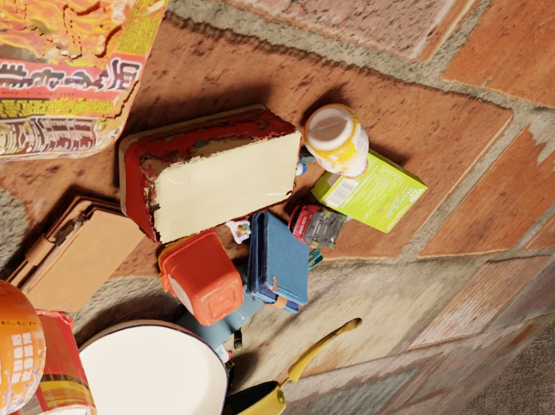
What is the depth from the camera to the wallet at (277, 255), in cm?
90.3
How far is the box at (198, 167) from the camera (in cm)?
67.7
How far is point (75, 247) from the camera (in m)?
0.685
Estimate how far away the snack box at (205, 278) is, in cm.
82.3
